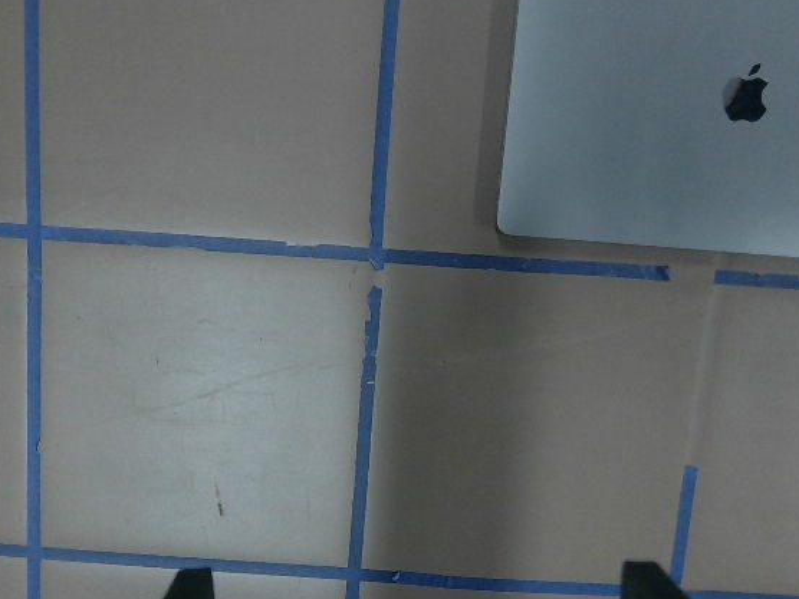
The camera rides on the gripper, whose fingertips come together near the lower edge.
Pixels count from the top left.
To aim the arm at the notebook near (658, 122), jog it 18.5 cm to the right and 17.0 cm up.
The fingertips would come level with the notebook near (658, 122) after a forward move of 31.0 cm.
